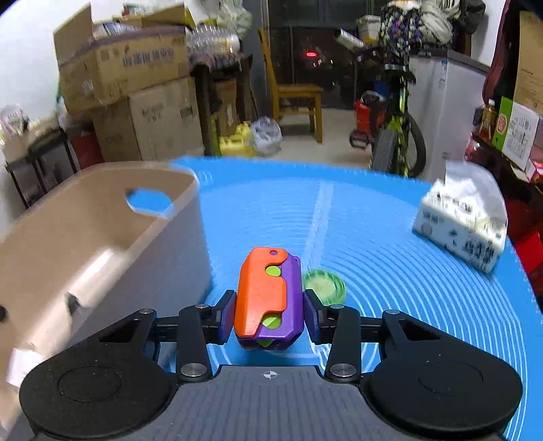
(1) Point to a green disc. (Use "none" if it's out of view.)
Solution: [324, 288]
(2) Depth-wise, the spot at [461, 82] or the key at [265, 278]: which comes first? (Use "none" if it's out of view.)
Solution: none
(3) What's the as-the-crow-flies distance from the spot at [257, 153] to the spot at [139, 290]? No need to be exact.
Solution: 161 centimeters
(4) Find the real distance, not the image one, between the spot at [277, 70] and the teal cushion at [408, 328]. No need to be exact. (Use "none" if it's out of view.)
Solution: none
